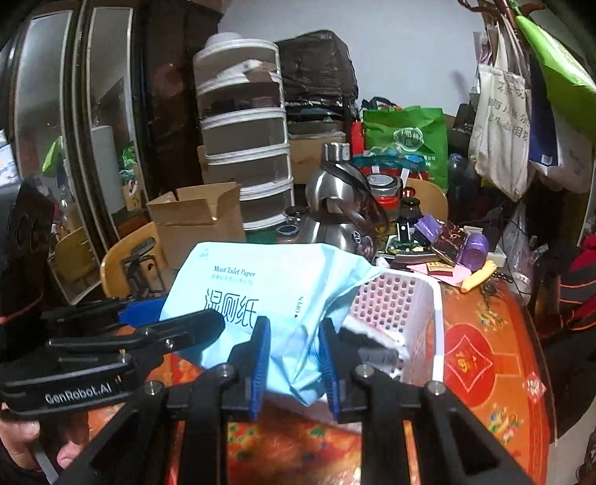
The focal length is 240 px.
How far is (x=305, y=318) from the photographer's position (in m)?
0.12

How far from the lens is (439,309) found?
9.32 inches

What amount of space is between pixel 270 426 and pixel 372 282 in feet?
0.81

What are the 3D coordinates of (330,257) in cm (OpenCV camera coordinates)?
(1.8, 0.8, 13.2)

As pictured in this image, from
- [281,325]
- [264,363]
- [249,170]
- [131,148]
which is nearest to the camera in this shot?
[264,363]

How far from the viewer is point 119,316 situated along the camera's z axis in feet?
0.44

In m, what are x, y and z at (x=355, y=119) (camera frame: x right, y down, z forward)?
(0.260, -0.559, 0.969)

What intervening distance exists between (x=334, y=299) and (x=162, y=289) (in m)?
0.51

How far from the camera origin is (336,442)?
0.21 meters

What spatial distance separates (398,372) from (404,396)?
27.9cm

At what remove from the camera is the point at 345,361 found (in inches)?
3.18

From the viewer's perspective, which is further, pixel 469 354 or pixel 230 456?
pixel 469 354

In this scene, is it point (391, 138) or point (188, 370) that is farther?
point (391, 138)

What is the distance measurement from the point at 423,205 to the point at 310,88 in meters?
0.66

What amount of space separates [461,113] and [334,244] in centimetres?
113.4

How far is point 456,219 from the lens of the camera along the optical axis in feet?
2.94

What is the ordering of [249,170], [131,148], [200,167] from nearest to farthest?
[249,170] → [200,167] → [131,148]

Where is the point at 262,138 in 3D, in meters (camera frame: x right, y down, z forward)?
(-0.085, -0.257, 0.551)

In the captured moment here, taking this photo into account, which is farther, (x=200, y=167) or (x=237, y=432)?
(x=200, y=167)

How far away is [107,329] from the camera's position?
0.13 metres

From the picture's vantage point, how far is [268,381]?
4.12 inches

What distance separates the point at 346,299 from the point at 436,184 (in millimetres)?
969

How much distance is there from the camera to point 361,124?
100.1 cm
